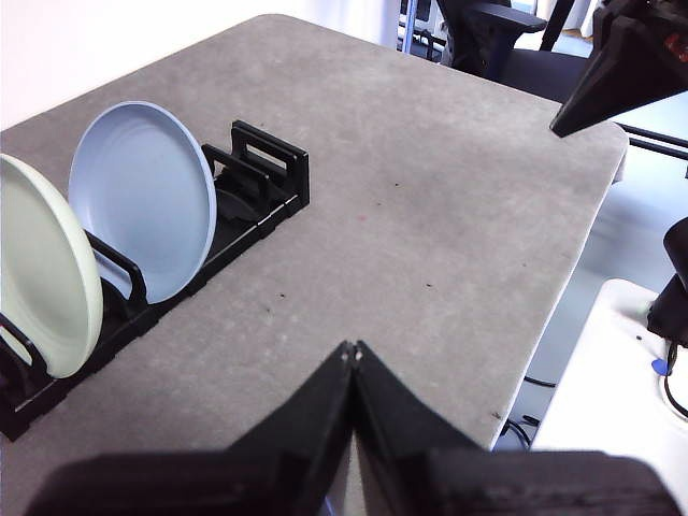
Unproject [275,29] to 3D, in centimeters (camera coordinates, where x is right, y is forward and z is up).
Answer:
(-15.5, 99.5, 46.6)

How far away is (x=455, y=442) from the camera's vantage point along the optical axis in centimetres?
8.0

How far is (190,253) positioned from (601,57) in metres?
0.38

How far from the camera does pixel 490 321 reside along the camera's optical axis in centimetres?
52.1

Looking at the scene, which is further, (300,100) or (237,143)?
(300,100)

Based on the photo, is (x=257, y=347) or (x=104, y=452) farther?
(x=257, y=347)

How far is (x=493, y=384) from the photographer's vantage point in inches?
18.52

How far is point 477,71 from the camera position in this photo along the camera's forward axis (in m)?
1.51

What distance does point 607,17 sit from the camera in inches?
10.79

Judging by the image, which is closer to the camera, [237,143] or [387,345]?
[387,345]

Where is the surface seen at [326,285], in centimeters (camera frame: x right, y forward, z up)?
(-2.9, 54.2, -3.0)

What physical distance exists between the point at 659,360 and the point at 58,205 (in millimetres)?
565

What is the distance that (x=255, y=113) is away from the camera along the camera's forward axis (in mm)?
780

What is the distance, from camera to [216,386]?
1.487 ft

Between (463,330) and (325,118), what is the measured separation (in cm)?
43.3

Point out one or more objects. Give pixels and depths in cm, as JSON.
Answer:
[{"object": "blue plate", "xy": [143, 198], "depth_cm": 50.6}, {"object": "office chair", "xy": [489, 32], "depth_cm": 134.6}]

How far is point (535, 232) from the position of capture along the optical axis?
2.032 ft

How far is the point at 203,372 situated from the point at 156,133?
0.24m
